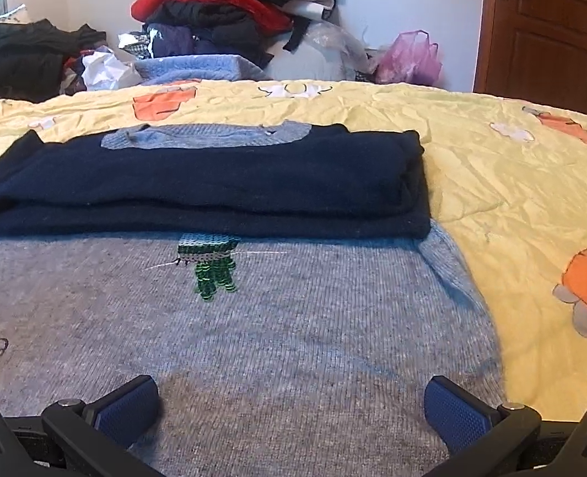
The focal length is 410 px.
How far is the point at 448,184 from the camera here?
29.7 centimetres

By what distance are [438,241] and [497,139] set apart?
0.875ft

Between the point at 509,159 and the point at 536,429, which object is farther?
the point at 509,159

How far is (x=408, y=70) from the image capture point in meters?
1.788

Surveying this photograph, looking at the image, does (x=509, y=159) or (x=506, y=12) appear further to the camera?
(x=506, y=12)

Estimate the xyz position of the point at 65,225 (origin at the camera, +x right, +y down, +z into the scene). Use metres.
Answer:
(-0.143, -0.012, 0.230)

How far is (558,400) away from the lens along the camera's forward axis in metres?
0.131

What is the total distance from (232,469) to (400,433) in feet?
0.185

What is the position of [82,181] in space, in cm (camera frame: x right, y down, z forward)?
(-15.1, -4.4, 26.7)

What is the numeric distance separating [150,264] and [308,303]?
0.286 ft

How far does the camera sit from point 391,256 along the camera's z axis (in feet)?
0.690

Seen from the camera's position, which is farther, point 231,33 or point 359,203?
point 231,33

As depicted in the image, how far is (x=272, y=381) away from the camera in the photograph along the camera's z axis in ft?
0.470

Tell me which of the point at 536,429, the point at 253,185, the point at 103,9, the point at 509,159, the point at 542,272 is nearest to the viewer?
the point at 536,429

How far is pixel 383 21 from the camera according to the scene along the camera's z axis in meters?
1.976

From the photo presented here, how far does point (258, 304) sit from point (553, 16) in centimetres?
238.7

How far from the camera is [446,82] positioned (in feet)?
6.729

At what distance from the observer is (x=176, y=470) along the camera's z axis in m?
0.111

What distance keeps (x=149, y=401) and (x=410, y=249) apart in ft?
0.506

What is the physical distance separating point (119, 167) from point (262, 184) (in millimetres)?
117

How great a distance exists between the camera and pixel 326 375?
0.145m

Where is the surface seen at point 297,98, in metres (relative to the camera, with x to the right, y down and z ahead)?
(0.005, -0.178, 0.499)

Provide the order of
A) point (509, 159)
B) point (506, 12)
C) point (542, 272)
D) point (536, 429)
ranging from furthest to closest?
point (506, 12) > point (509, 159) > point (542, 272) > point (536, 429)
